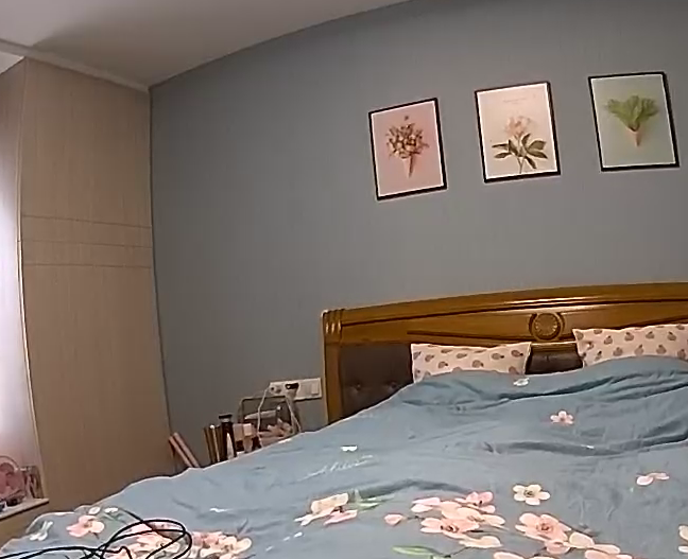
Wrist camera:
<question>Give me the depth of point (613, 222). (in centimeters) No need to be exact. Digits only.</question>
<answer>229</answer>
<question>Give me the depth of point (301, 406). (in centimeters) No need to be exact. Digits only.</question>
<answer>277</answer>
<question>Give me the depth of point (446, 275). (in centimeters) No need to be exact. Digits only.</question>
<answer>255</answer>
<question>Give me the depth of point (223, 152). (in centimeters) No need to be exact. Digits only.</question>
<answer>306</answer>
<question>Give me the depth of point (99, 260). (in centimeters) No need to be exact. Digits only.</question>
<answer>287</answer>
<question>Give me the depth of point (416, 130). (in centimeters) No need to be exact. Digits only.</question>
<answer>265</answer>
